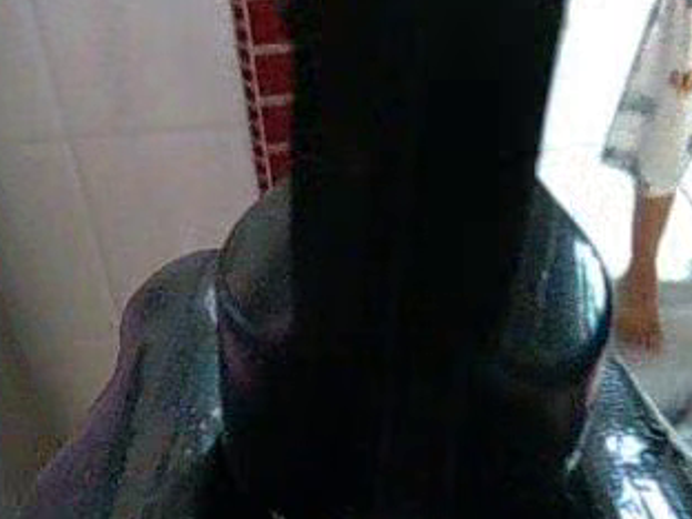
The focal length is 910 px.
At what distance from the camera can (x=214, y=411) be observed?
6.7cm

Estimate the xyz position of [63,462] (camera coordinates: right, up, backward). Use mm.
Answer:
(-21, -15, -65)

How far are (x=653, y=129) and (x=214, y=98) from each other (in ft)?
1.998

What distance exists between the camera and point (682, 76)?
1.119 metres

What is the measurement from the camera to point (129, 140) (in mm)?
866

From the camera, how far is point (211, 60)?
817mm

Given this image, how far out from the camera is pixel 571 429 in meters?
0.062

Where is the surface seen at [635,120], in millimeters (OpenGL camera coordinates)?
(369, 178, -1182)

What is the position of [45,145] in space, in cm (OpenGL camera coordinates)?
(-29.4, 11.2, -86.9)

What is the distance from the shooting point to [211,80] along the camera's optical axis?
0.827 meters

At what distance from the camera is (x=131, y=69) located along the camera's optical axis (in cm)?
82.4

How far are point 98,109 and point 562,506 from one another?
0.837 metres

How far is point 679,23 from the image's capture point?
1.094 m

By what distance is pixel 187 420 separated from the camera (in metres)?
0.066
